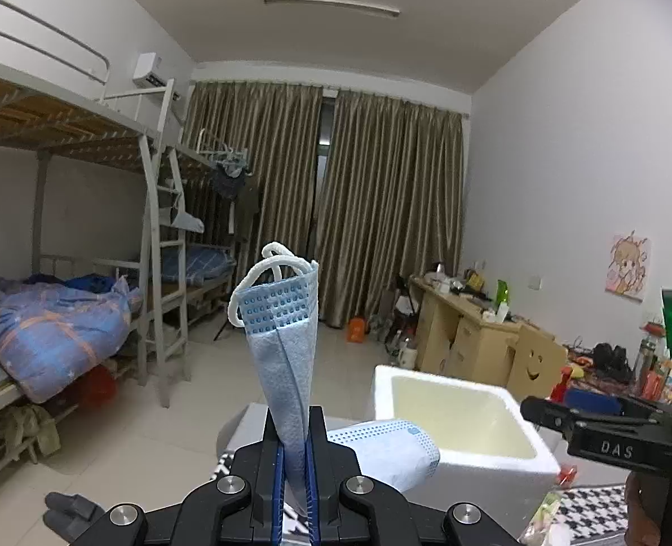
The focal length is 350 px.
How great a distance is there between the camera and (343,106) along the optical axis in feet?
12.283

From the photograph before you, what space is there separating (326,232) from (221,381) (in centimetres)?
218.3

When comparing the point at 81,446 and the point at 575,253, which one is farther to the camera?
the point at 575,253

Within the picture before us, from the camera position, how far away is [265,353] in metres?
0.083

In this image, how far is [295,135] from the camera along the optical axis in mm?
3767

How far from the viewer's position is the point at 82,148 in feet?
5.721

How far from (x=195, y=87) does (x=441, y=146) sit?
3.048m

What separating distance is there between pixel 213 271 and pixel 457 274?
2667 millimetres

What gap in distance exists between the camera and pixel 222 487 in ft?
0.221

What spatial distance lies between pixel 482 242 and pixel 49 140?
367.2 cm

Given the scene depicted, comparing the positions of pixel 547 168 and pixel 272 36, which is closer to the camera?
pixel 547 168

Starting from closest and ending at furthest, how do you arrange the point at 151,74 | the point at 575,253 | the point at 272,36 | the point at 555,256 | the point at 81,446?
the point at 81,446, the point at 575,253, the point at 555,256, the point at 151,74, the point at 272,36

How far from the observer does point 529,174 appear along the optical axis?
246.0 cm

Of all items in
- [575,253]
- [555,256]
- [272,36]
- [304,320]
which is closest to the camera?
[304,320]

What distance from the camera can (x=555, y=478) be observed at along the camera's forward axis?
0.212m

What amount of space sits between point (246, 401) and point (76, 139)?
6.290 feet

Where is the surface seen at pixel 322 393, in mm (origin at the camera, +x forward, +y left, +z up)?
(2231, 80, -808)

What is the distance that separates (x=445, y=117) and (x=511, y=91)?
1.100 metres

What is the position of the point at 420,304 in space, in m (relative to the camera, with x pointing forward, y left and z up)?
(3.366, -0.837, -0.292)

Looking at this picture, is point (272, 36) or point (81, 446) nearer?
point (81, 446)

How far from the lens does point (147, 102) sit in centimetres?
288.9

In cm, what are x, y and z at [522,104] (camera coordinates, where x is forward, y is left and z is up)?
(254.6, -170.1, 157.2)

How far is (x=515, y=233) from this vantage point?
263.8 centimetres
